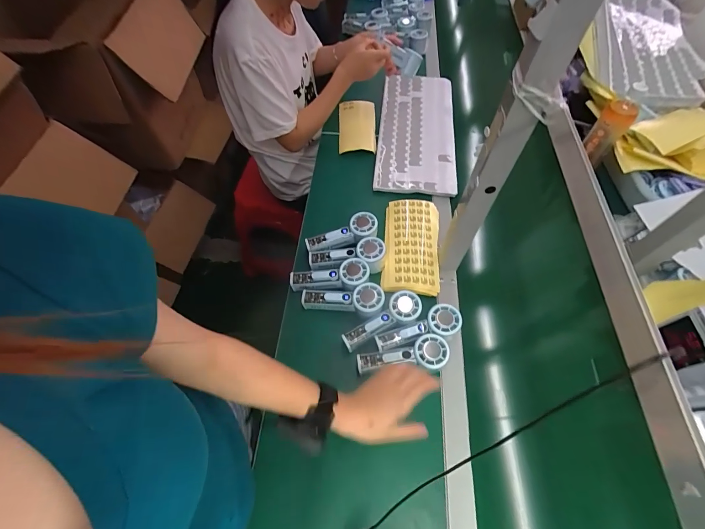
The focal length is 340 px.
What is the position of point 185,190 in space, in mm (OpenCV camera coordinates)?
(-706, -312, 1420)

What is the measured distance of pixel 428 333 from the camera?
57.5 cm

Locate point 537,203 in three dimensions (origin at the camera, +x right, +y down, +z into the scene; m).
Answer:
(0.897, -0.298, 1.630)

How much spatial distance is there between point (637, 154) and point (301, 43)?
808mm

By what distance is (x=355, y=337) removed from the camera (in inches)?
23.32

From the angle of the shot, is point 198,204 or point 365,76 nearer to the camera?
point 365,76

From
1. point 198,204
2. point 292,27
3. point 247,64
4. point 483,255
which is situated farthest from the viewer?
point 483,255

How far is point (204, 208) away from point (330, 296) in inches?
41.73

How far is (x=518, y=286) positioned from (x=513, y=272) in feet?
0.25

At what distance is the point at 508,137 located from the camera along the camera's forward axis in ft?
1.37

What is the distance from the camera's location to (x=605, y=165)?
30.48 inches

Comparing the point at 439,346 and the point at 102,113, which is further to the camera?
the point at 102,113

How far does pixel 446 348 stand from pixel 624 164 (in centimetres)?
58.7

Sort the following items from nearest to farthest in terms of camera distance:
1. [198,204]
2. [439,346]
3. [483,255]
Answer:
[439,346]
[198,204]
[483,255]

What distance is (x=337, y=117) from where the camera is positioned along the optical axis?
0.93 metres

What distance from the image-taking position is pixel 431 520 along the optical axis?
0.49 meters

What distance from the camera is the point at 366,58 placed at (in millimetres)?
791

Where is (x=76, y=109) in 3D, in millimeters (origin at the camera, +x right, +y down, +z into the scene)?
(-821, -461, 998)

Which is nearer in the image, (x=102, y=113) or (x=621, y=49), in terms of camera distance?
(x=621, y=49)

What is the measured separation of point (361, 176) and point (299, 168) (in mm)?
234

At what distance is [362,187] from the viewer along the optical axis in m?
0.86

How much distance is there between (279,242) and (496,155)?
1.24 m

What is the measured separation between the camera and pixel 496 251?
1834mm
